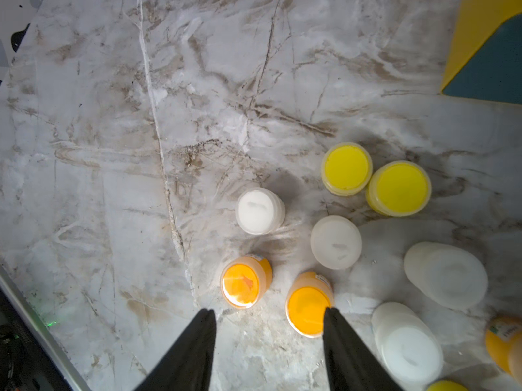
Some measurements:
**Robot self-check: advance 3 in in gripper direction; still short of the orange can at x=307, y=305?**
no

**Measure the sideways offset of the orange can at x=307, y=305 from the jaws. Report lengths in inches.**
1.0 in right or so.

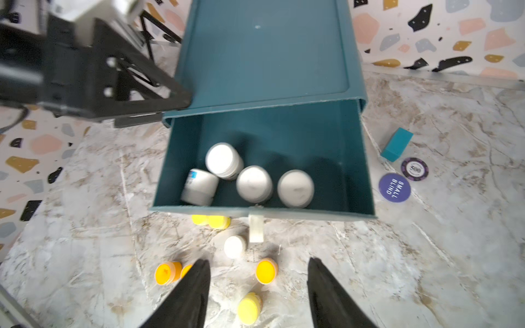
**Robot self-check: advance 5 in in gripper direction; still short of the block at x=396, y=143?**
yes

**Measure the sideways offset of the block at x=396, y=143 from the jaws. Report lengths in inches.**
9.4 in right or so.

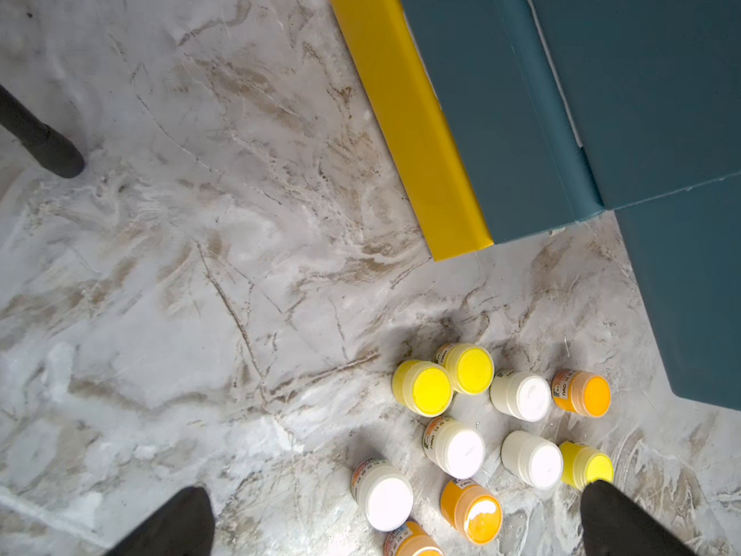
**Robot self-check: advance 10 in in gripper direction; still short of the shut yellow drawer at x=406, y=107?**
no

**Measure the sideways offset of the shut yellow drawer at x=406, y=107 from the jaws. Report lengths in inches.**
0.3 in right or so.

